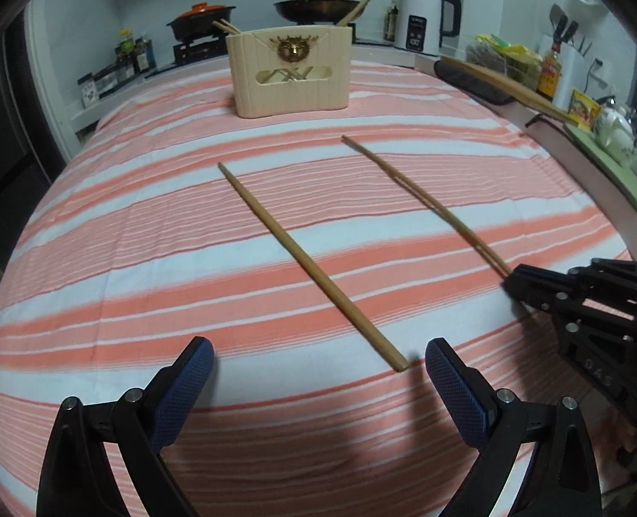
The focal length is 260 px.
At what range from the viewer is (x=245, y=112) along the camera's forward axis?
308 millimetres

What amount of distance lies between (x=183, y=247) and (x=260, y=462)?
0.486 feet

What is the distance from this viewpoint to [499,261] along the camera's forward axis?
0.525 feet

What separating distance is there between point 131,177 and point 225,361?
0.26m

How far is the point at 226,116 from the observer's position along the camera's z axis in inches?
12.68

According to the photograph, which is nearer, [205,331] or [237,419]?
[237,419]

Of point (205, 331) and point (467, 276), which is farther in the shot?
point (467, 276)

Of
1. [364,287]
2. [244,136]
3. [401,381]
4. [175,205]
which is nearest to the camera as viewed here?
[401,381]

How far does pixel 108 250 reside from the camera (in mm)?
172

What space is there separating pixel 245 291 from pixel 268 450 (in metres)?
0.09

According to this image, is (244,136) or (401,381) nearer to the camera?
(401,381)

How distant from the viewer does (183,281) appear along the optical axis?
0.15m

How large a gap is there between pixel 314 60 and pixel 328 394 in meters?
0.35

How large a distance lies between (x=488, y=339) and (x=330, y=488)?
0.390ft

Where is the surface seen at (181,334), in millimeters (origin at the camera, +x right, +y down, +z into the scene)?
(-79, 44, 132)

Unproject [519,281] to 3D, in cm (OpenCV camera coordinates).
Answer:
(13.2, 1.4, 13.5)

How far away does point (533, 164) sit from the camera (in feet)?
0.86

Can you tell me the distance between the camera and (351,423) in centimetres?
10.4

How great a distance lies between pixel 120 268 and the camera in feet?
0.53

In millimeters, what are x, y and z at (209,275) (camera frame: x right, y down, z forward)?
(-70, 11, 157)

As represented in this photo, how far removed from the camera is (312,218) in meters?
0.19

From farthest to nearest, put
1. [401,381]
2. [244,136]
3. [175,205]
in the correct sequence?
[244,136], [175,205], [401,381]

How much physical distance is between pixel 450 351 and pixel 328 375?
0.06 m
